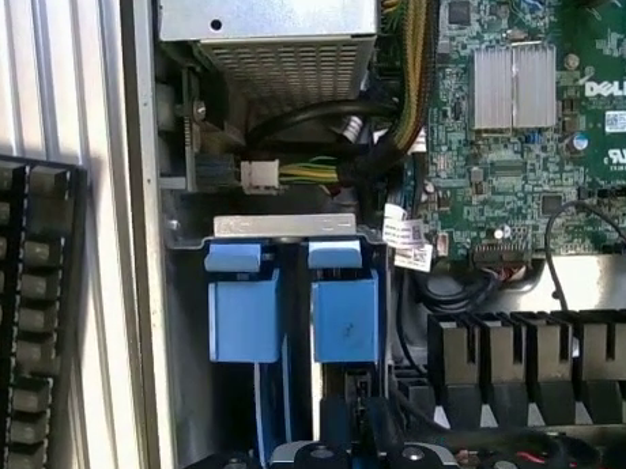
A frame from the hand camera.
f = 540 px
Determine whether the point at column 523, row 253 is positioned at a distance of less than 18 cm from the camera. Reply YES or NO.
NO

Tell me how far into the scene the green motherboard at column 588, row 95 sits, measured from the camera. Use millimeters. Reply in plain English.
The green motherboard at column 588, row 95 lies at roughly 297 mm from the camera.

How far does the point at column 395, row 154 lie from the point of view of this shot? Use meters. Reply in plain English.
The point at column 395, row 154 lies at roughly 0.233 m from the camera.

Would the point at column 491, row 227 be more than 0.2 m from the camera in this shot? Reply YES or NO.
YES

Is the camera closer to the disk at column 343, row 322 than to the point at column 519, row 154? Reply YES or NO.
YES

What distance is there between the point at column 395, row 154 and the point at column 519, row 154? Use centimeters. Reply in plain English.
As the crow flies, the point at column 395, row 154 to the point at column 519, row 154 is 10.6 cm.

